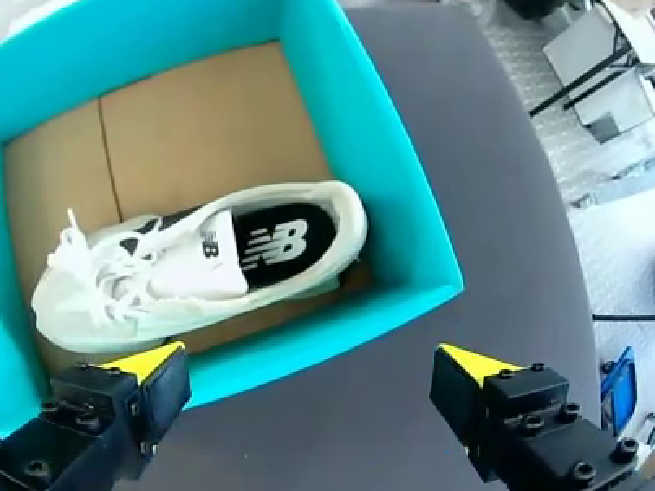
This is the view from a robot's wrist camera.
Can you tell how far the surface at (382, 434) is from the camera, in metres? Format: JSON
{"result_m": 0.314}
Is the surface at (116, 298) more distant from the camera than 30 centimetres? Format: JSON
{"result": false}
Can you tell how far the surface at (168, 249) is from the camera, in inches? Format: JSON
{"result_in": 8.0}
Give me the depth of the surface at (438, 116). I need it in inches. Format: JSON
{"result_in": 14.7}
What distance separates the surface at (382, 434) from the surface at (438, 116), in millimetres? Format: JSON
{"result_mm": 362}
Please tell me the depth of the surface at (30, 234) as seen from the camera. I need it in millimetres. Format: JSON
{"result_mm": 254}
